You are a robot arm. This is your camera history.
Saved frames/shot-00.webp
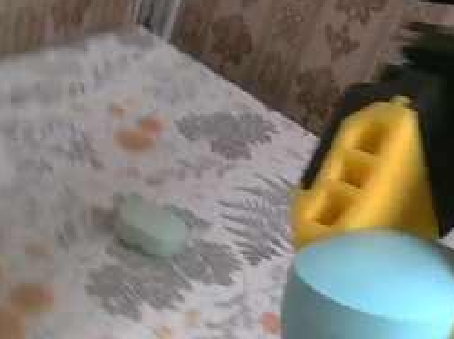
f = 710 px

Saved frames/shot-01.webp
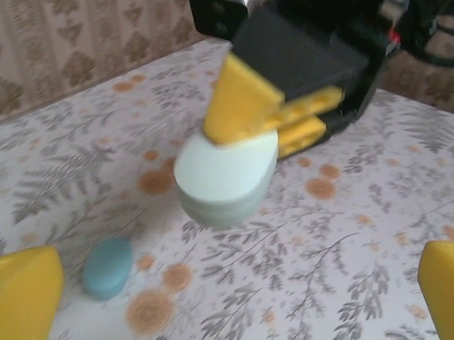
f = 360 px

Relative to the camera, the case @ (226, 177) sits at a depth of 147mm.
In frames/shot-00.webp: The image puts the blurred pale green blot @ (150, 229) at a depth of 578mm.
